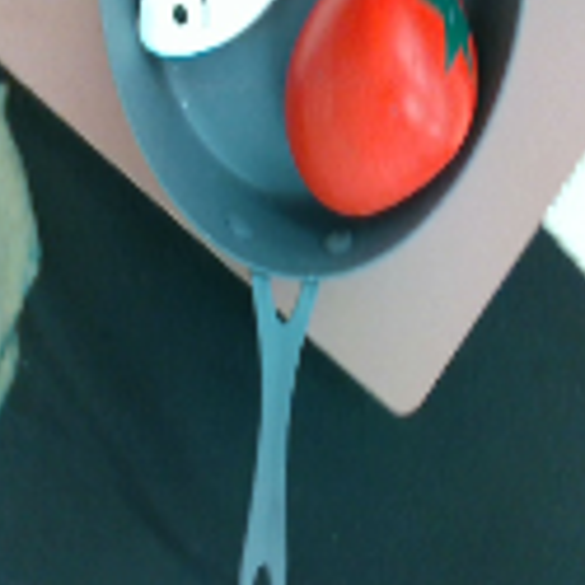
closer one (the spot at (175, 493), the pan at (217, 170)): The pan at (217, 170)
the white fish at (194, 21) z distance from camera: 0.199 m
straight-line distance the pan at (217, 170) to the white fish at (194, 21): 0.041 m
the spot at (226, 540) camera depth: 0.297 m
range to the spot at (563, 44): 0.217 m
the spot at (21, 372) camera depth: 0.260 m
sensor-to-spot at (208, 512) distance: 0.291 m
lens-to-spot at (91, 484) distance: 0.281 m
